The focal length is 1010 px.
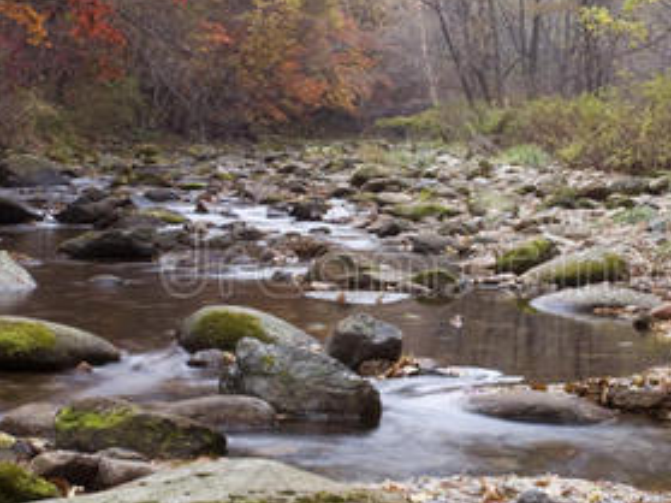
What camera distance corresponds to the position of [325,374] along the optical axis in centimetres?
571

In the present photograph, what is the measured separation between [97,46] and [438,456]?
21.7 meters

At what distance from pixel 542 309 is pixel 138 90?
24.3 meters

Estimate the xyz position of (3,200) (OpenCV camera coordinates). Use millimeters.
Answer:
(-4556, -700, 14542)

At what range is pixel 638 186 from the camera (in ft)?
55.1

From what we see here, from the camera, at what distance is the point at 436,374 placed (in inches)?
262

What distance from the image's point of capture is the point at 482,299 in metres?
9.57

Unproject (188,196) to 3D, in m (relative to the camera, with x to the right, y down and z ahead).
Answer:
(-2.63, -1.01, 18.74)

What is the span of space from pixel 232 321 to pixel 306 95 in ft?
96.6

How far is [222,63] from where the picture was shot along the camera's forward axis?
106 ft

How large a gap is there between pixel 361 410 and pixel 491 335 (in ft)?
8.58

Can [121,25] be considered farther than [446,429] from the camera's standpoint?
Yes

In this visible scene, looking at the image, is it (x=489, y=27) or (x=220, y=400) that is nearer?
(x=220, y=400)

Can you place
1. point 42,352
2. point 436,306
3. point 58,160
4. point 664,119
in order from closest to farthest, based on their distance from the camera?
point 42,352 < point 436,306 < point 664,119 < point 58,160

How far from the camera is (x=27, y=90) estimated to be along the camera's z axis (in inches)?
956

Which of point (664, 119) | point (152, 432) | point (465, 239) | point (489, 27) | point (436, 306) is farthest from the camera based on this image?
point (489, 27)

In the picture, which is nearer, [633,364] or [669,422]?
[669,422]

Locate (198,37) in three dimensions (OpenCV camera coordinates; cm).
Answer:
(-363, -574, 2758)

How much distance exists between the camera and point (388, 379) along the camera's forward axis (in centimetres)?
652

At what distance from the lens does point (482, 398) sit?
5.87 m

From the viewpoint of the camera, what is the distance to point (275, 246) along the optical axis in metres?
12.7

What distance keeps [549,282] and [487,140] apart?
62.2ft

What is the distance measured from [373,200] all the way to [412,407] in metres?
12.2
